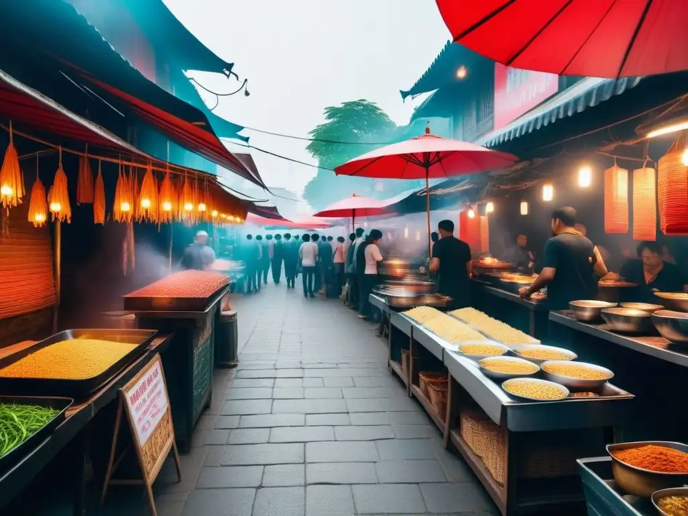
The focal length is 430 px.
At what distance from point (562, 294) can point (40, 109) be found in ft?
17.8

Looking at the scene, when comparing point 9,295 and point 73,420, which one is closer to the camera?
point 73,420

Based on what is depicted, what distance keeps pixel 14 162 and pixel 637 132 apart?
234 inches

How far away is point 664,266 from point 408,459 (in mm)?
5756

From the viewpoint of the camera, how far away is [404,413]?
5090mm

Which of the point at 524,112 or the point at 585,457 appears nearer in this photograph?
the point at 585,457

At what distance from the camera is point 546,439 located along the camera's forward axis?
10.4 ft

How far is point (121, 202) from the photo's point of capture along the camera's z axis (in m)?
4.59

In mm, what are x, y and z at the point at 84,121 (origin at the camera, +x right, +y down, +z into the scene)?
(-1722, -909, 2889)

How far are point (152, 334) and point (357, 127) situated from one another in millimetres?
33193

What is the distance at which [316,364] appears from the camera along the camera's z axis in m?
6.98

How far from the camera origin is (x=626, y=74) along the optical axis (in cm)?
298

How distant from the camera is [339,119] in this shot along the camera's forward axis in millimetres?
34844

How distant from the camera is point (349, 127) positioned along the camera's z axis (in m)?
34.8

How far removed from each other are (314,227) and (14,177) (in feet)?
58.8

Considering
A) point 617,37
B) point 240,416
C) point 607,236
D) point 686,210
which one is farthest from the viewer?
point 607,236

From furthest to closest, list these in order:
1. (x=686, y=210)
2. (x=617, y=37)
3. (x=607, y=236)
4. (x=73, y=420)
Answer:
1. (x=607, y=236)
2. (x=686, y=210)
3. (x=617, y=37)
4. (x=73, y=420)

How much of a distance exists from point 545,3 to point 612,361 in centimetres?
353

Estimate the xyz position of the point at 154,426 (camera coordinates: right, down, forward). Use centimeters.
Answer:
(-144, 128, 330)

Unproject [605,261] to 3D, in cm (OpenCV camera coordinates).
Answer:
(546, 8, 907)

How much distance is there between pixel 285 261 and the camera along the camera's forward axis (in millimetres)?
17656

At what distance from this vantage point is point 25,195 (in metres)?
4.64
